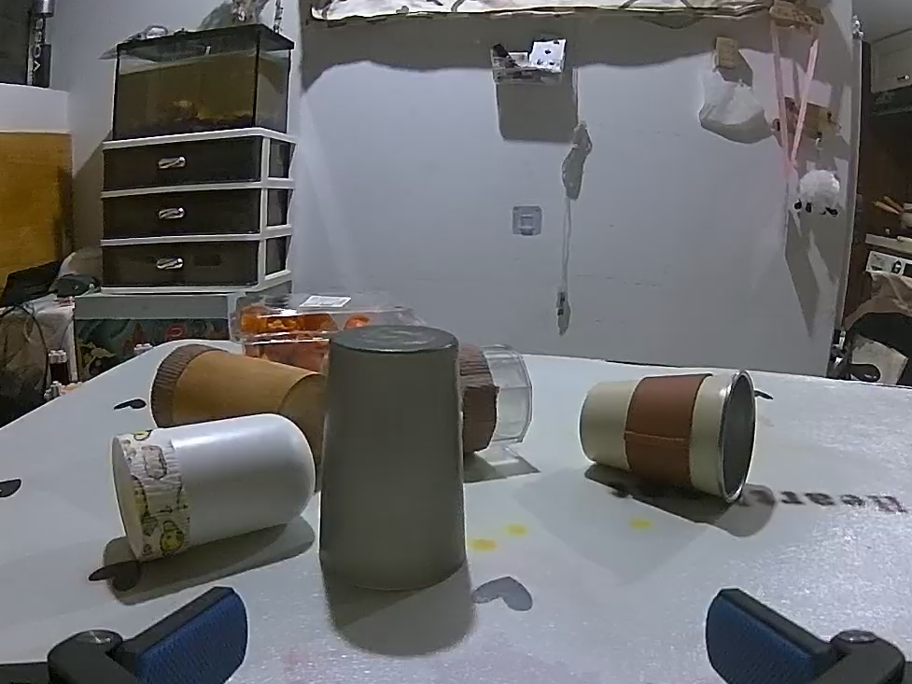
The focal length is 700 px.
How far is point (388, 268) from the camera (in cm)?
135.2
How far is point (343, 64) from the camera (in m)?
1.22
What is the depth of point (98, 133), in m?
1.28
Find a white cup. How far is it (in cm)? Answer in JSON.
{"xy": [189, 485], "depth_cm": 31.2}
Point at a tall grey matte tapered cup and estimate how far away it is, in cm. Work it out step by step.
Position in the image: (392, 435)
Endpoints: (323, 460), (460, 455)
Size in the image = √((460 − 323)² + (460 − 455)²) = 137 px
Actual size ≈ 6.4 cm
Distance from the camera = focal length × actual size ÷ size in the image = 700 × 6.4 ÷ 137 = 32.7 cm
